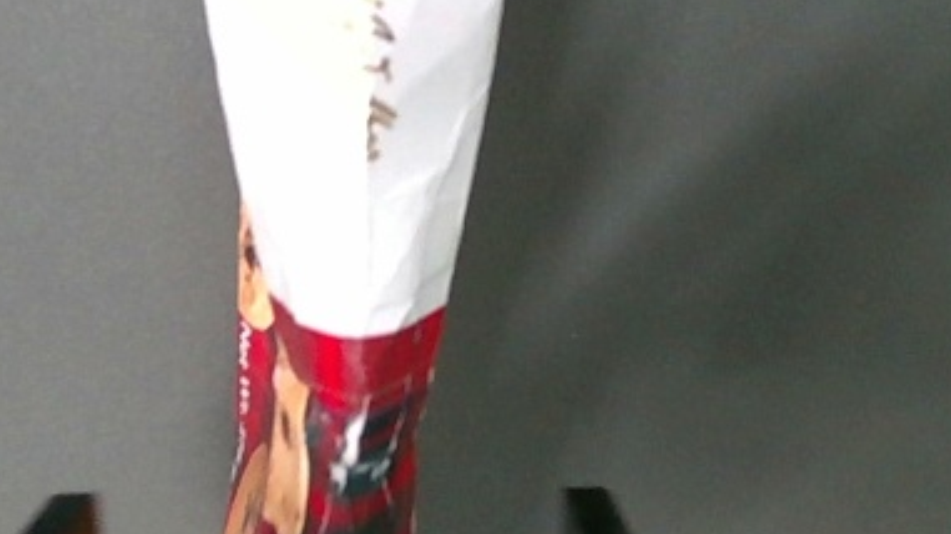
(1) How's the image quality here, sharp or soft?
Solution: It's soft and a bit grainy, with fine details and printed text blurred.
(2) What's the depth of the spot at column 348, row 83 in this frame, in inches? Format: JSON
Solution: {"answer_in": 4.2}
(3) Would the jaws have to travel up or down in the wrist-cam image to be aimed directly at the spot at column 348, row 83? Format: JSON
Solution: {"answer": "up"}
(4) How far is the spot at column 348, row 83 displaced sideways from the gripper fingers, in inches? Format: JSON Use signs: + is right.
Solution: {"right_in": 0.3}
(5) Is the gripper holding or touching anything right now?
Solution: Nothing visibly gripped
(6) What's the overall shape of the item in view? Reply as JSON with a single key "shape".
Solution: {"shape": "long and narrow, tapering towards the bottom of the image"}
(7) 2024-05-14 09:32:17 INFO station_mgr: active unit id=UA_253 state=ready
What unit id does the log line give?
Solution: UA_253
